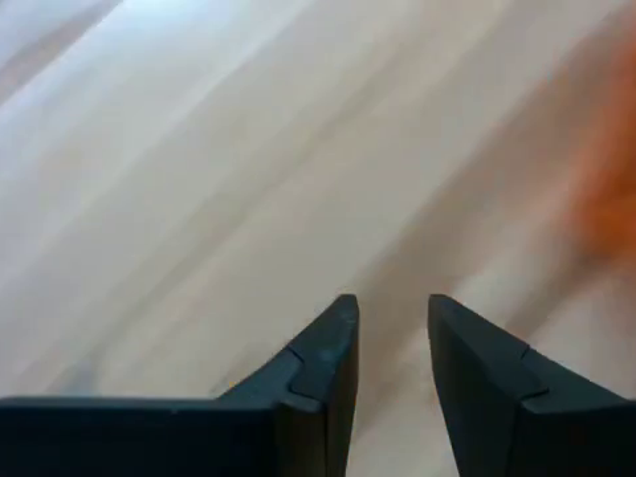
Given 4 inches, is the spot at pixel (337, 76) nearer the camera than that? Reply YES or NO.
NO
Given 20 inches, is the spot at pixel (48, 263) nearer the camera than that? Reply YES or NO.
YES
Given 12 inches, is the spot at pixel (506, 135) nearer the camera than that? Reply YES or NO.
YES
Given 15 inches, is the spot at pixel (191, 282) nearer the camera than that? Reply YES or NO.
YES
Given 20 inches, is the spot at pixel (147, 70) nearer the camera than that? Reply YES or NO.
YES
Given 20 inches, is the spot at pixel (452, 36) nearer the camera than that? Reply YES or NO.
YES
